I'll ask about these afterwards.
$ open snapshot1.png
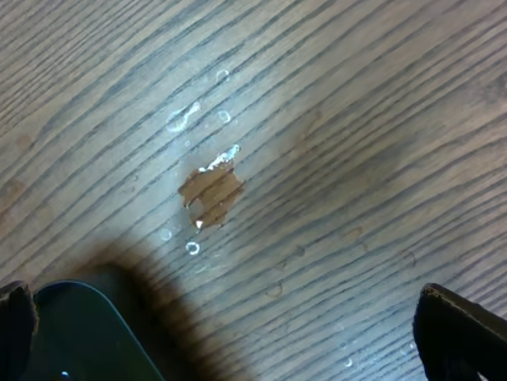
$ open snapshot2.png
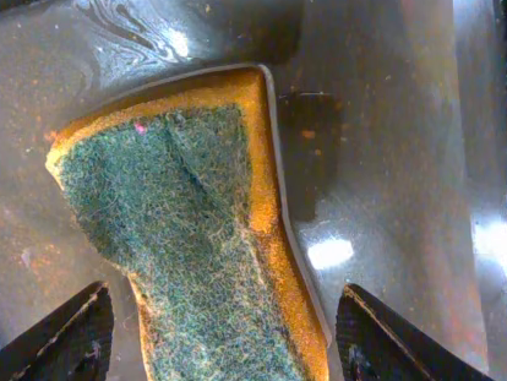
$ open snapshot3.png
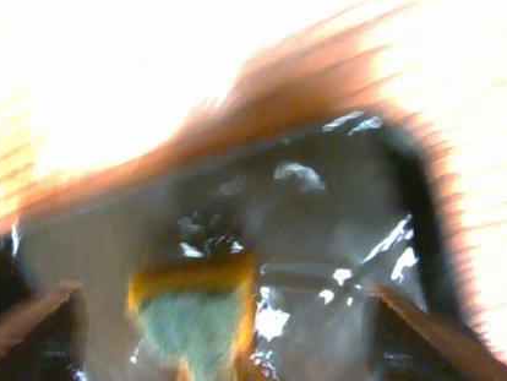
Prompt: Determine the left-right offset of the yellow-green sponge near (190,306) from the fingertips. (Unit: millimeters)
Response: 13 millimetres to the left

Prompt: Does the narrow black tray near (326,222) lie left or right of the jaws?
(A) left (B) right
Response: (B)

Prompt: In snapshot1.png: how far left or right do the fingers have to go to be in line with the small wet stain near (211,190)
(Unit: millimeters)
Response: 7 millimetres to the left

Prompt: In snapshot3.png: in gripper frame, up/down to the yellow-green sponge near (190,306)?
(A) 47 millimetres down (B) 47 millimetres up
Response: (A)

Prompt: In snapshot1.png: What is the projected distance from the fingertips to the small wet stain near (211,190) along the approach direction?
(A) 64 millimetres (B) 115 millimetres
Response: (B)

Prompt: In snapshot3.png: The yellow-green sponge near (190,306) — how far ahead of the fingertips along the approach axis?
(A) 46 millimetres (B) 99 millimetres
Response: (A)

